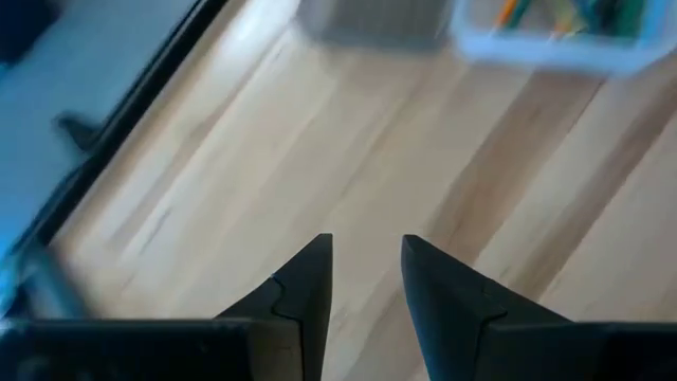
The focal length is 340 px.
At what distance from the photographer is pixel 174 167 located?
1.127 feet

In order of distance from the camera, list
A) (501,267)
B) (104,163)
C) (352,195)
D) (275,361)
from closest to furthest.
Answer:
(275,361) → (501,267) → (352,195) → (104,163)

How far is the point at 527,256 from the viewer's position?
228 mm

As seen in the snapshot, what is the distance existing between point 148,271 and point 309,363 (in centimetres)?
30.1

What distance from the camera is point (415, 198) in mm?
261

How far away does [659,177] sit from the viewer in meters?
0.216

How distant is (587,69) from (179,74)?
380 mm

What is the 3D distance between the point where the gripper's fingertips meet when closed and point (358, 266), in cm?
15.7

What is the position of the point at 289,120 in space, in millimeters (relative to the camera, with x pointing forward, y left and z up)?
(315, 48, 68)

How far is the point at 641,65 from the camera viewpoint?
23.0 cm

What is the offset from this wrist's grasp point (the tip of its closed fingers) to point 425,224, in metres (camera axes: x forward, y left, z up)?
(0.145, -0.053, -0.004)

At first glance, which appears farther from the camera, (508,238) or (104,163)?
(104,163)

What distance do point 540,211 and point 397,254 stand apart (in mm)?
102

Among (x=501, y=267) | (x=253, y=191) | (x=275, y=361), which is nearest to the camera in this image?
(x=275, y=361)

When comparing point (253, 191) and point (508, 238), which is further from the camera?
point (253, 191)

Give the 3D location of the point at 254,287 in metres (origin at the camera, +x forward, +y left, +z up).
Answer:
(0.284, 0.072, -0.077)

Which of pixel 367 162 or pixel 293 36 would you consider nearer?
pixel 367 162

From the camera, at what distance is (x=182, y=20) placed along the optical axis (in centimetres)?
36.9

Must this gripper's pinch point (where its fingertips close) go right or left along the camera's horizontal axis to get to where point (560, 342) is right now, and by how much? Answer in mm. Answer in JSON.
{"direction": "right", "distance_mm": 18}

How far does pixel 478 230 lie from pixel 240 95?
0.253 m

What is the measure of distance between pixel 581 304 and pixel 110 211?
420 mm

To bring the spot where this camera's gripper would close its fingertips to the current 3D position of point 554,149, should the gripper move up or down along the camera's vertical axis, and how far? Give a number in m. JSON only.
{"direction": "up", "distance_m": 0.050}

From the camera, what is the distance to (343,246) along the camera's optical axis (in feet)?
0.885

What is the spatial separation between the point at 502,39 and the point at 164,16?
368mm

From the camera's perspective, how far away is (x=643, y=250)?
0.209 metres

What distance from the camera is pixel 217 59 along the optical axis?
14.27 inches

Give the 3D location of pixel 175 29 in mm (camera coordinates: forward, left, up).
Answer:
(369, 180, 179)
